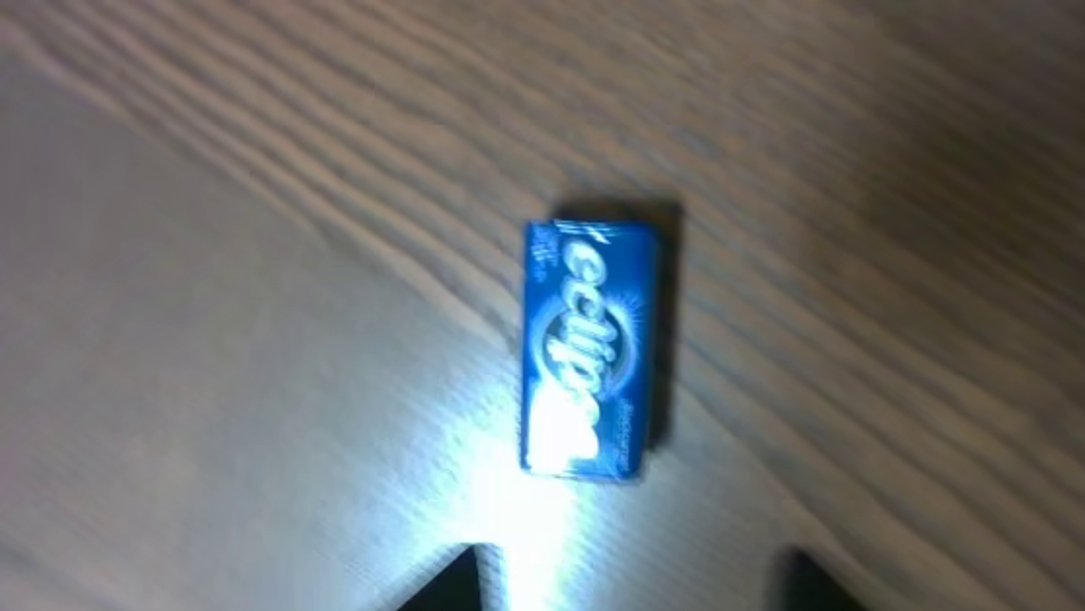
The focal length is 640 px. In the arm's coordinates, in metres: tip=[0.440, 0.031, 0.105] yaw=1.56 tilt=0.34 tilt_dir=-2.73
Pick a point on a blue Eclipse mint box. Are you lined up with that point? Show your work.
Blue Eclipse mint box: pixel (592, 260)
Going straight down, the gripper lands at: (676, 403)
Offset right in the image ≈ -0.024 m
Offset up in the image ≈ 0.046 m
Image right, in the arm's axes = (cos(yaw), sin(yaw)) = (cos(1.56), sin(1.56)) = (0.011, 1.000)
Image up, in the arm's axes = (-sin(yaw), cos(yaw)) = (-1.000, 0.011)
Move = offset right × image right + offset up × image up = -0.024 × (0.011, 1.000) + 0.046 × (-1.000, 0.011) = (-0.046, -0.023) m
New position = tip + move = (0.440, 0.031) + (-0.046, -0.023) = (0.394, 0.008) m
Distance to move = √((-0.046)² + (-0.023)²) = 0.051 m
Lined up (within 0.02 m)? 0.051 ≥ 0.02, so no
